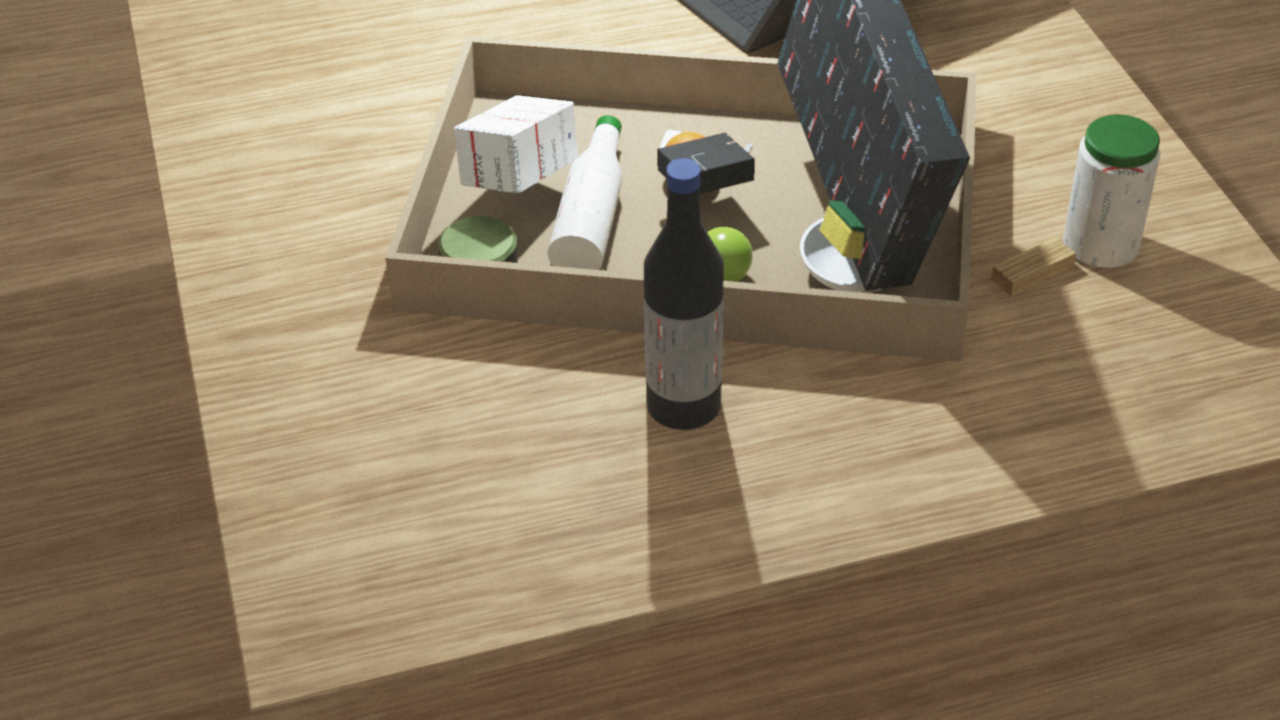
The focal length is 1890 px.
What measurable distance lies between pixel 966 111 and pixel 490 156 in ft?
1.79

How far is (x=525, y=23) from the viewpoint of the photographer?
239.2 cm

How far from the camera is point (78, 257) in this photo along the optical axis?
322.6cm

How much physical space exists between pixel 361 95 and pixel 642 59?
1.145 feet

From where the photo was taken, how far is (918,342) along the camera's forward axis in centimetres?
193.5

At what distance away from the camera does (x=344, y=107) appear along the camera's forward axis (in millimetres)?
2273

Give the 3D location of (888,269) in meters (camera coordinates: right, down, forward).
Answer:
(0.255, -0.093, 1.943)

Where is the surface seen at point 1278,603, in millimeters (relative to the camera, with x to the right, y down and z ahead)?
(896, 342, 2655)

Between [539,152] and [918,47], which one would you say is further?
[539,152]

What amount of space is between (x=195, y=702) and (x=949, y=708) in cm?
101.9

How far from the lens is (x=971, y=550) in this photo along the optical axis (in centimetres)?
179.7

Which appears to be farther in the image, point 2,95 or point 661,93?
point 2,95

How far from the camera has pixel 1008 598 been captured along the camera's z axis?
2.67m

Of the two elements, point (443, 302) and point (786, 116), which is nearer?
point (443, 302)

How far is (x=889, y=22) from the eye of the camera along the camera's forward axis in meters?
1.89

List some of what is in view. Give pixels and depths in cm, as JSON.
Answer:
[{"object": "jar", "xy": [1112, 190], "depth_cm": 196.3}]

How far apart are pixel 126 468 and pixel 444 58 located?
3.053 feet

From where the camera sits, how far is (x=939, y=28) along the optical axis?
2.37m
